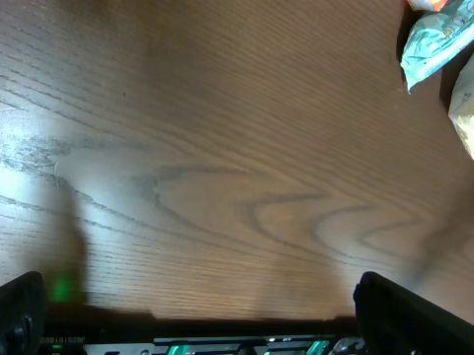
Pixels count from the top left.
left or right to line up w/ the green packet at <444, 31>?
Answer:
right
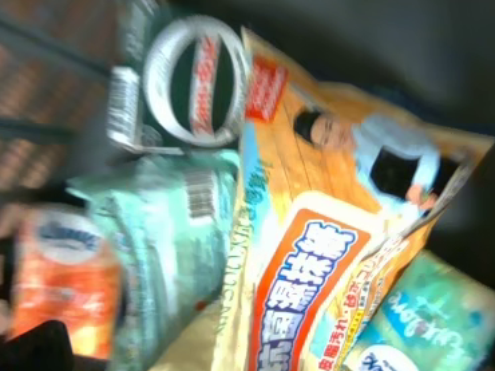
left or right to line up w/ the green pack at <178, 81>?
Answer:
left
